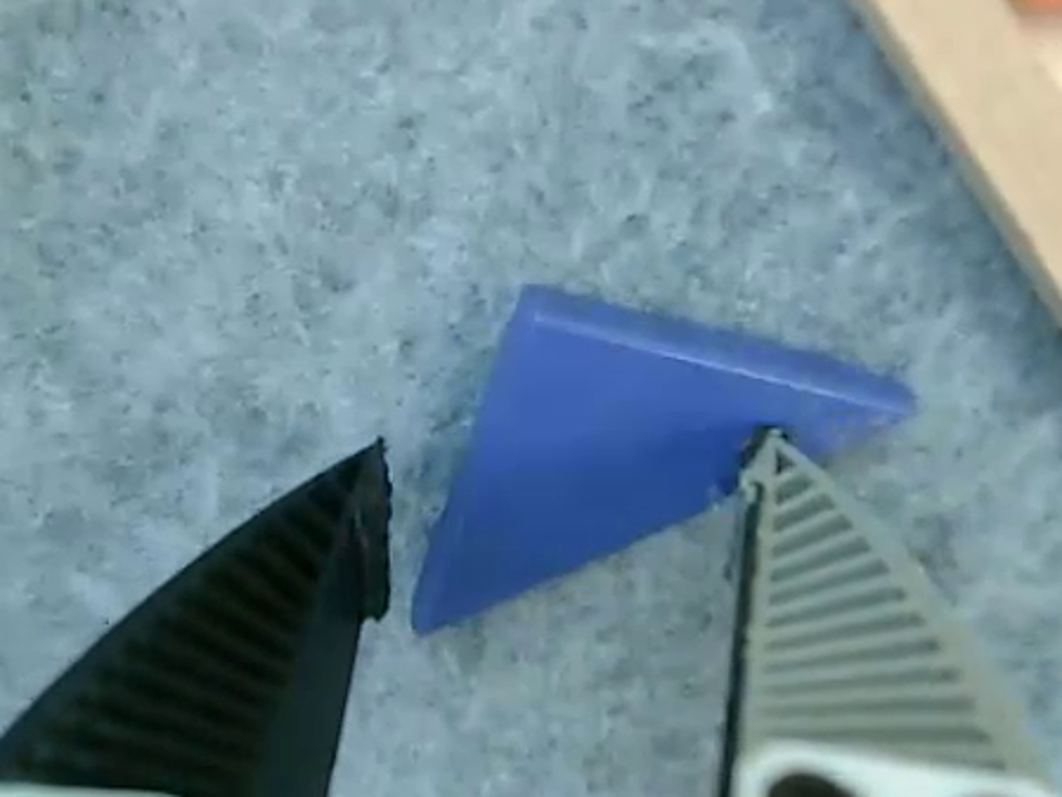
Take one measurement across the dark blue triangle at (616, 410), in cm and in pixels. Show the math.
True size ≈ 3.0 cm
Edge pixels: (562, 292), (668, 524)
Size in pixels = sqrt((668 - 562)^2 + (524 - 292)^2) = 255 px
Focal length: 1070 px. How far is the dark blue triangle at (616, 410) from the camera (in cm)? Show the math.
Distance = focal length * true size / size in pixels = 1070 * 3.0 / 255 = 12.6 cm
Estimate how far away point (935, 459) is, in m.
0.130
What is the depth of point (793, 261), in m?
0.120
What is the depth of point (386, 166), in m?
0.116
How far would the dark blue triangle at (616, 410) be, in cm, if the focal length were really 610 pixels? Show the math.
Distance = focal length * true size / size in pixels = 610 * 3.0 / 255 = 7.2 cm
